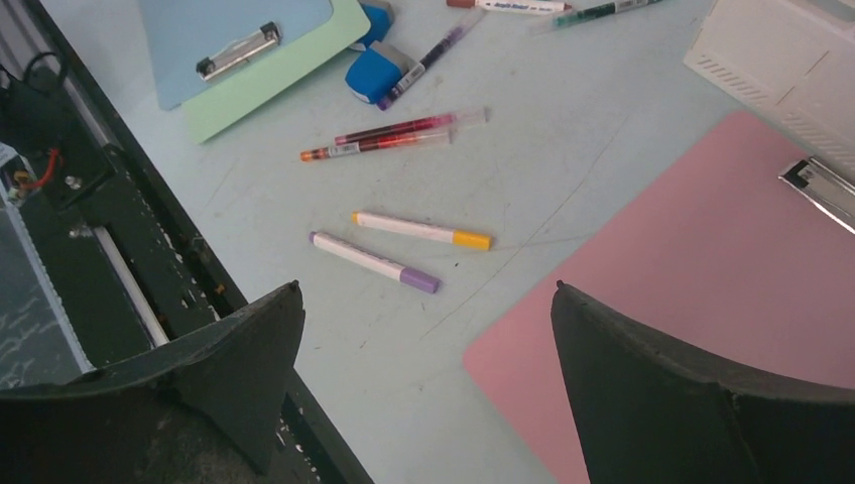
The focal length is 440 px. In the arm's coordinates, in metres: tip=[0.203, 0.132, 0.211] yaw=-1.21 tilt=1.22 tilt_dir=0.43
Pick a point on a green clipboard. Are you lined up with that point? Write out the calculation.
Green clipboard: pixel (230, 100)
Where the gripper would land if it went straight down: (475, 345)
Offset right in the image ≈ -0.248 m
Offset up in the image ≈ 0.253 m
Image right, in the arm's axes = (cos(yaw), sin(yaw)) = (cos(-1.21), sin(-1.21)) = (0.353, -0.936)
Image up, in the arm's axes = (-sin(yaw), cos(yaw)) = (0.936, 0.353)
Move = offset right × image right + offset up × image up = -0.248 × (0.353, -0.936) + 0.253 × (0.936, 0.353) = (0.149, 0.321) m
Goal = tip + move = (0.203, 0.132) + (0.149, 0.321) = (0.352, 0.453) m
Distance to move = √(0.149² + 0.321²) = 0.354 m
Lined up (within 0.02 m)? 0.354 ≥ 0.02, so no
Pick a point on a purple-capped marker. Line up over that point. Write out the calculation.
Purple-capped marker: pixel (404, 274)
Where the gripper would land if it went straight down: (475, 345)
Offset right in the image ≈ -0.056 m
Offset up in the image ≈ 0.056 m
Image right, in the arm's axes = (cos(yaw), sin(yaw)) = (cos(-1.21), sin(-1.21)) = (0.353, -0.936)
Image up, in the arm's axes = (-sin(yaw), cos(yaw)) = (0.936, 0.353)
Move = offset right × image right + offset up × image up = -0.056 × (0.353, -0.936) + 0.056 × (0.936, 0.353) = (0.033, 0.072) m
Goal = tip + move = (0.203, 0.132) + (0.033, 0.072) = (0.236, 0.204) m
Distance to move = √(0.033² + 0.072²) = 0.079 m
Lined up before the move (within 0.02 m)? 0.079 ≥ 0.02, so no
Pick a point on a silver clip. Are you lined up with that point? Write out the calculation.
Silver clip: pixel (247, 47)
Where the gripper would land if it went straight down: (475, 345)
Offset right in the image ≈ -0.229 m
Offset up in the image ≈ 0.308 m
Image right, in the arm's axes = (cos(yaw), sin(yaw)) = (cos(-1.21), sin(-1.21)) = (0.353, -0.936)
Image up, in the arm's axes = (-sin(yaw), cos(yaw)) = (0.936, 0.353)
Move = offset right × image right + offset up × image up = -0.229 × (0.353, -0.936) + 0.308 × (0.936, 0.353) = (0.207, 0.323) m
Goal = tip + move = (0.203, 0.132) + (0.207, 0.323) = (0.410, 0.455) m
Distance to move = √(0.207² + 0.323²) = 0.384 m
Lined up (within 0.02 m)? 0.384 ≥ 0.02, so no
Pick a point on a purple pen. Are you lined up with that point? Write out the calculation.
Purple pen: pixel (470, 20)
Where the gripper would land if it went straight down: (475, 345)
Offset right in the image ≈ 0.005 m
Offset up in the image ≈ 0.314 m
Image right, in the arm's axes = (cos(yaw), sin(yaw)) = (cos(-1.21), sin(-1.21)) = (0.353, -0.936)
Image up, in the arm's axes = (-sin(yaw), cos(yaw)) = (0.936, 0.353)
Move = offset right × image right + offset up × image up = 0.005 × (0.353, -0.936) + 0.314 × (0.936, 0.353) = (0.296, 0.106) m
Goal = tip + move = (0.203, 0.132) + (0.296, 0.106) = (0.499, 0.238) m
Distance to move = √(0.296² + 0.106²) = 0.314 m
Lined up (within 0.02 m)? 0.314 ≥ 0.02, so no
